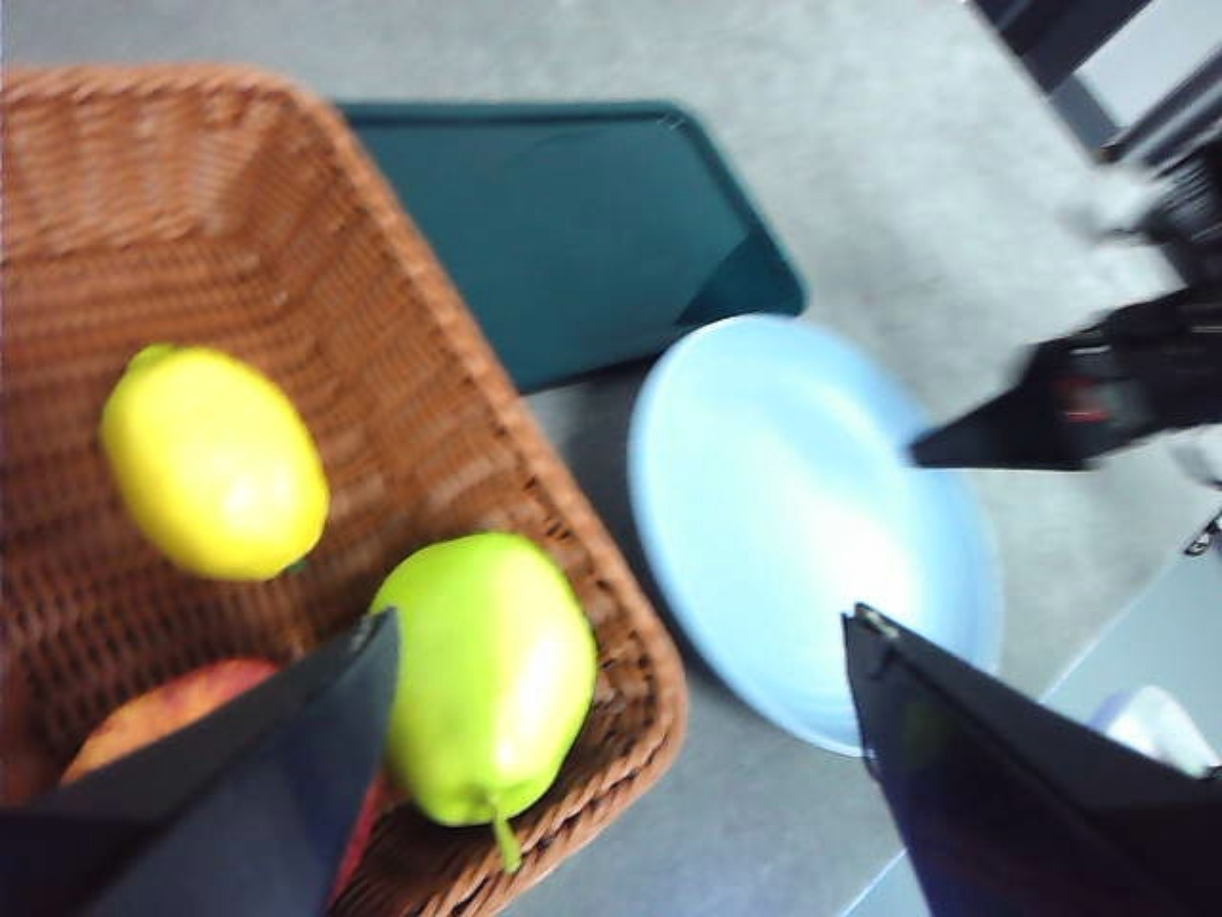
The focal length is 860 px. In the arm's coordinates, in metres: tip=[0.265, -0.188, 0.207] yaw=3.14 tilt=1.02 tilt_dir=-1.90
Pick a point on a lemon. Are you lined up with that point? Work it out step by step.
Lemon: pixel (216, 469)
Spot straight below the gripper: (350, 845)
Gap right in the picture ≈ -0.066 m
Gap up in the picture ≈ 0.084 m
Picture right, in the arm's axes = (cos(yaw), sin(yaw)) = (cos(3.14), sin(3.14)) = (-1.000, 0.002)
Picture up, in the arm's axes = (-sin(yaw), cos(yaw)) = (-0.002, -1.000)
Move = gap right × picture right + gap up × picture up = -0.066 × (-1.000, 0.002) + 0.084 × (-0.002, -1.000) = (0.066, -0.084) m
Target = tip + move = (0.265, -0.188) + (0.066, -0.084) = (0.331, -0.272) m
Distance to move = √(0.066² + (-0.084)²) = 0.107 m
Lined up (within 0.02 m)? 0.107 ≥ 0.02, so no
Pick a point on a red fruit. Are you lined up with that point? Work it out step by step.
Red fruit: pixel (163, 709)
Spot straight below the gripper: (350, 845)
Gap right in the picture ≈ -0.062 m
Gap up in the picture ≈ 0.016 m
Picture right, in the arm's axes = (cos(yaw), sin(yaw)) = (cos(3.14), sin(3.14)) = (-1.000, 0.002)
Picture up, in the arm's axes = (-sin(yaw), cos(yaw)) = (-0.002, -1.000)
Move = gap right × picture right + gap up × picture up = -0.062 × (-1.000, 0.002) + 0.016 × (-0.002, -1.000) = (0.062, -0.016) m
Target = tip + move = (0.265, -0.188) + (0.062, -0.016) = (0.327, -0.204) m
Distance to move = √(0.062² + (-0.016)²) = 0.064 m
Lined up (within 0.02 m)? 0.064 ≥ 0.02, so no
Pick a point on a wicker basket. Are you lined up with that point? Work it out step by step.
Wicker basket: pixel (575, 554)
Spot straight below the gripper: (350, 845)
Gap right in the picture ≈ 0.049 m
Gap up in the picture ≈ 0.087 m
Picture right, in the arm's axes = (cos(yaw), sin(yaw)) = (cos(3.14), sin(3.14)) = (-1.000, 0.002)
Picture up, in the arm's axes = (-sin(yaw), cos(yaw)) = (-0.002, -1.000)
Move = gap right × picture right + gap up × picture up = 0.049 × (-1.000, 0.002) + 0.087 × (-0.002, -1.000) = (-0.049, -0.087) m
Target = tip + move = (0.265, -0.188) + (-0.049, -0.087) = (0.216, -0.275) m
Distance to move = √((-0.049)² + (-0.087)²) = 0.100 m
Lined up (within 0.02 m)? 0.100 ≥ 0.02, so no
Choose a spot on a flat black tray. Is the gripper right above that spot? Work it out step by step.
Flat black tray: pixel (556, 218)
Spot straight below the gripper: (350, 845)
Gap right in the picture ≈ 0.053 m
Gap up in the picture ≈ 0.305 m
Picture right, in the arm's axes = (cos(yaw), sin(yaw)) = (cos(3.14), sin(3.14)) = (-1.000, 0.002)
Picture up, in the arm's axes = (-sin(yaw), cos(yaw)) = (-0.002, -1.000)
Move = gap right × picture right + gap up × picture up = 0.053 × (-1.000, 0.002) + 0.305 × (-0.002, -1.000) = (-0.054, -0.305) m
Target = tip + move = (0.265, -0.188) + (-0.054, -0.305) = (0.211, -0.493) m
Distance to move = √((-0.054)² + (-0.305)²) = 0.310 m
Lined up (within 0.02 m)? 0.310 ≥ 0.02, so no
